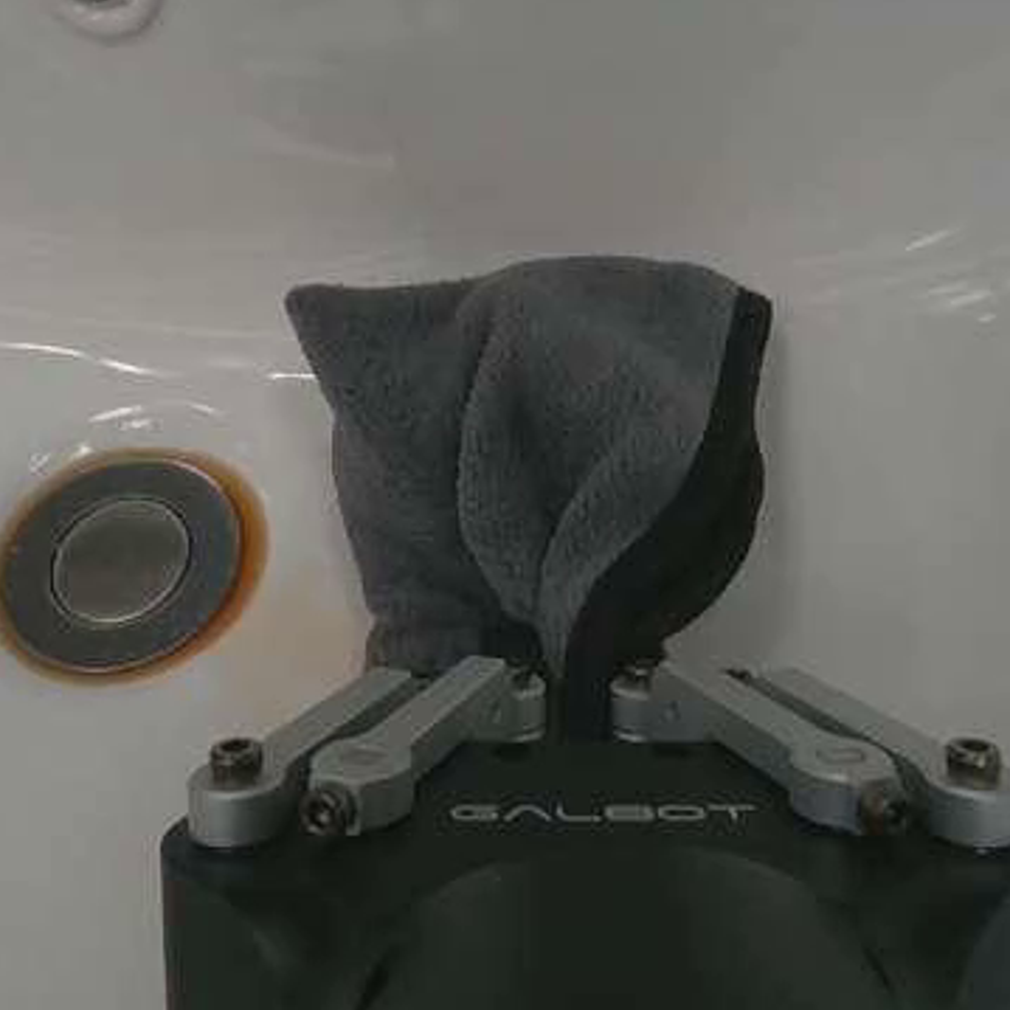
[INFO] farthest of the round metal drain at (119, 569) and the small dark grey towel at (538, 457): the round metal drain
